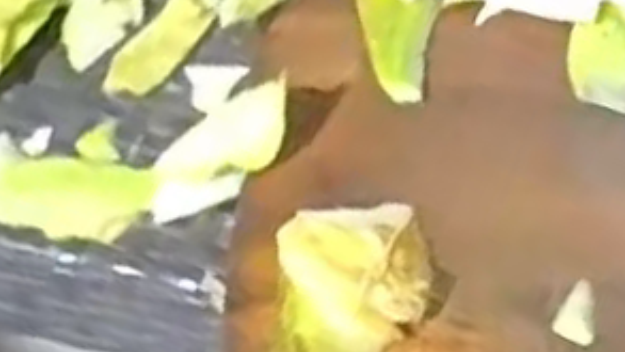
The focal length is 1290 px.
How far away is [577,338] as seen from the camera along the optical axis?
1.198ft

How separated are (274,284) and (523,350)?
0.074 m

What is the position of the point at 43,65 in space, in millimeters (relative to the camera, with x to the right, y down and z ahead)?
(-94, -40, 472)

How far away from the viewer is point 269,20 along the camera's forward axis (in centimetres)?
44.8

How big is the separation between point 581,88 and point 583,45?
0.017m

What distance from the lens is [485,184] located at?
0.404 m

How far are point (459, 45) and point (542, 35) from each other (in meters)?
0.029

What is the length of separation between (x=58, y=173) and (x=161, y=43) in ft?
0.240

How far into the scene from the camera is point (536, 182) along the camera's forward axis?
402 millimetres

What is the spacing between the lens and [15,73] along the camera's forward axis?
46.9 cm

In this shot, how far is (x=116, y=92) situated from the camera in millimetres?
461

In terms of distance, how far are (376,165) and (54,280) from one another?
11.2 cm

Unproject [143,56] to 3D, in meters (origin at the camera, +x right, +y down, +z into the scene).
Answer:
(-0.060, -0.043, 0.472)

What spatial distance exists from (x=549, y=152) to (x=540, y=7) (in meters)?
0.059

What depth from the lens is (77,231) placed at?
42.6 centimetres

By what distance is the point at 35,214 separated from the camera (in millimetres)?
427

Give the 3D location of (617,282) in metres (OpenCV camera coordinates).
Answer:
(0.090, 0.032, 0.375)

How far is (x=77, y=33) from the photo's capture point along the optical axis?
477 millimetres
